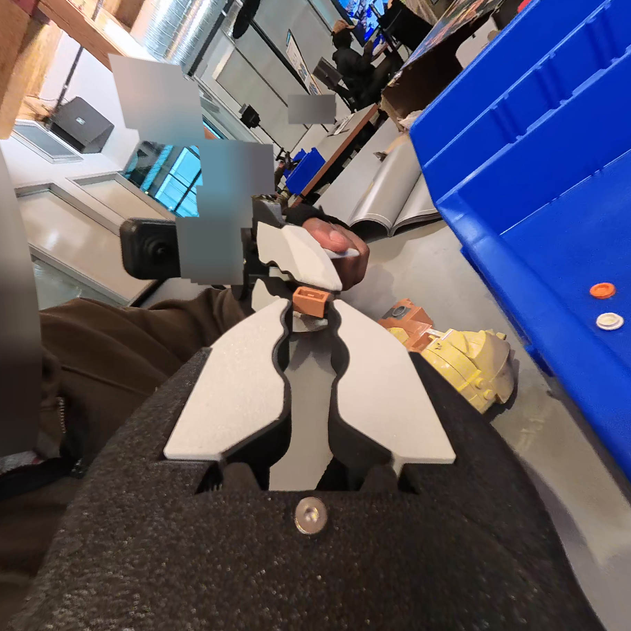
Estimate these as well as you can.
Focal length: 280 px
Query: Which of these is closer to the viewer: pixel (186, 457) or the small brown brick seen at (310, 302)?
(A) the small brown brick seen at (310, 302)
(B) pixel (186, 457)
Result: B
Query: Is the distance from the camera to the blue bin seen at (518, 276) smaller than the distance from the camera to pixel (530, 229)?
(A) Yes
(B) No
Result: A
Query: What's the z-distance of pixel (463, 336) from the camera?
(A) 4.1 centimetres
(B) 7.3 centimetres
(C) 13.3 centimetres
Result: C
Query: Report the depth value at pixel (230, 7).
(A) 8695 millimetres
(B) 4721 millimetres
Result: B
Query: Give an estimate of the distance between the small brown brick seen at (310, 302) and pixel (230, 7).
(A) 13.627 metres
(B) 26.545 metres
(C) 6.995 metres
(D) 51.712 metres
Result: C
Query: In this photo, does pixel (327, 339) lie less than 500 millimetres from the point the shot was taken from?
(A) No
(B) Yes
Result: B
